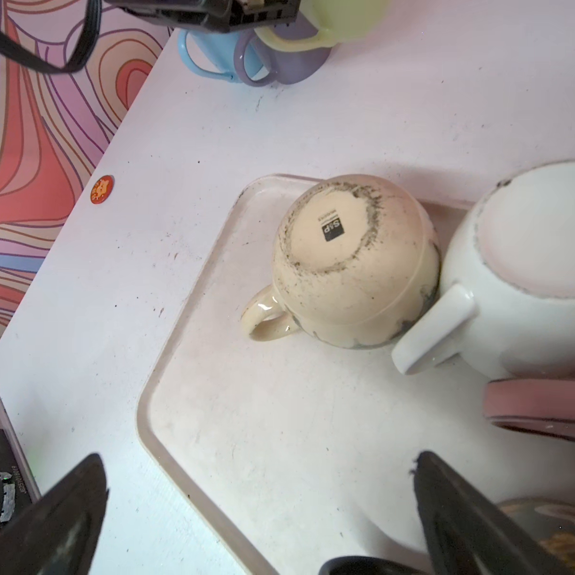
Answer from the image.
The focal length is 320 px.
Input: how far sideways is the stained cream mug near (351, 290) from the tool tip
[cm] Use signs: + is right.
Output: 5.1
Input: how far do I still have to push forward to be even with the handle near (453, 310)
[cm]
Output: 5.8
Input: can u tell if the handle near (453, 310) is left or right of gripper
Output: right
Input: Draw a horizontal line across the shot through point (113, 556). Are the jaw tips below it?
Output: no
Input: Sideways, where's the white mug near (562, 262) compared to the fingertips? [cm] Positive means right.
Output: 10.5
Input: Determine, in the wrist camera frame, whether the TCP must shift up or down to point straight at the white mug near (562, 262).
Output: up
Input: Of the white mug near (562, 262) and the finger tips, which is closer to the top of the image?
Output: the white mug near (562, 262)
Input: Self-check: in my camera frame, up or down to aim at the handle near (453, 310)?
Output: up
